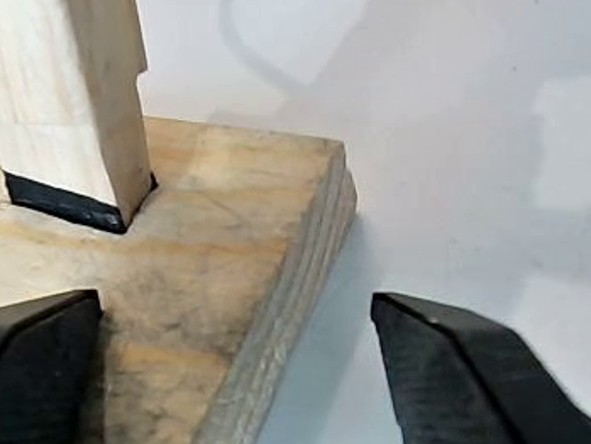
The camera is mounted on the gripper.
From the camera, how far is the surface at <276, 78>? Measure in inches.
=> around 7.2 inches
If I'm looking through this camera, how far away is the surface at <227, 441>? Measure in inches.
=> around 3.5 inches
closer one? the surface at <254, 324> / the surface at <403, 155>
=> the surface at <254, 324>
